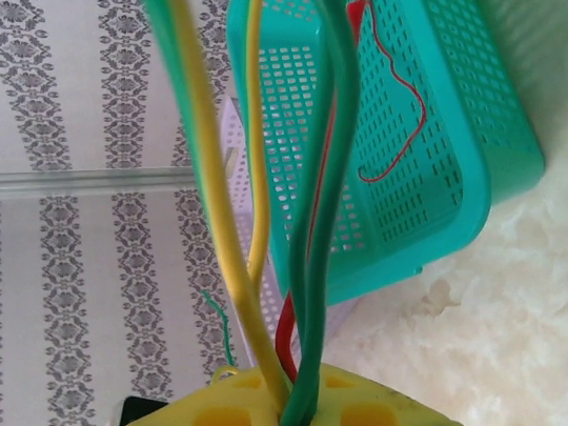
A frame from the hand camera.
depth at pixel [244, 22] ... 47.7cm.
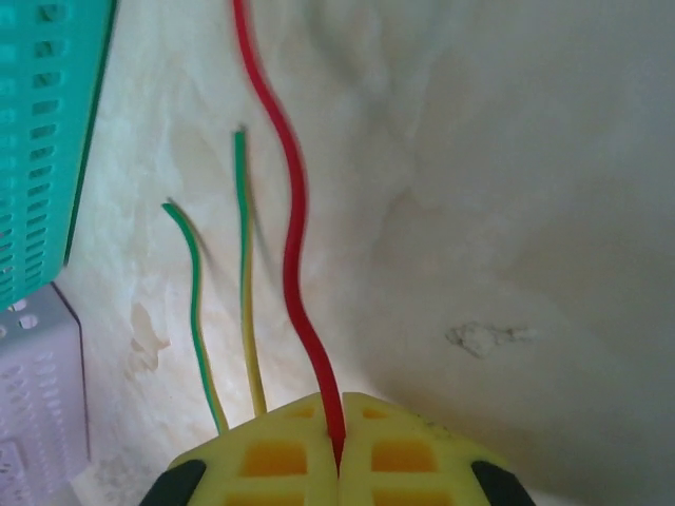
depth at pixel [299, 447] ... 7.0cm.
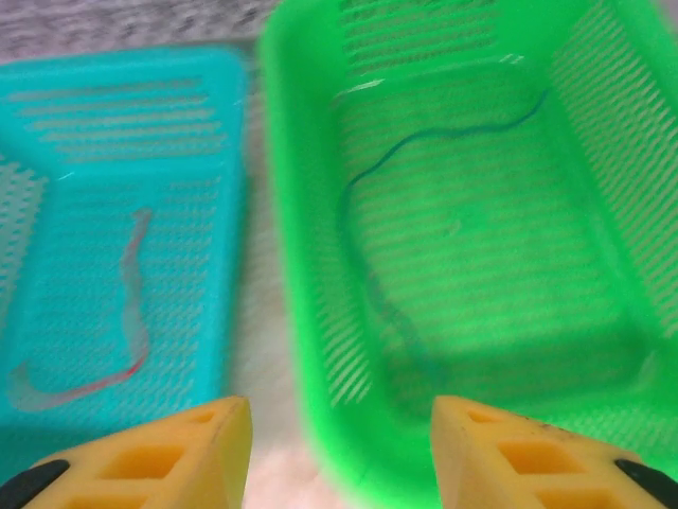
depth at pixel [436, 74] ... 38.6cm.
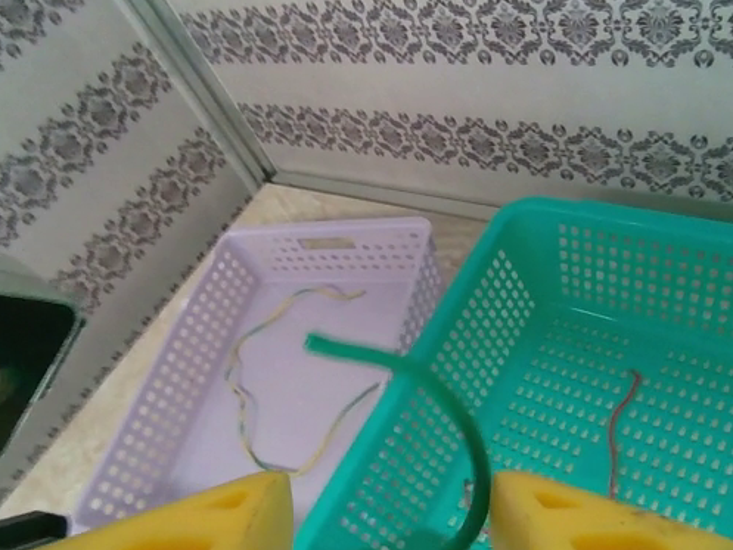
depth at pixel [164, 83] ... 76.0cm.
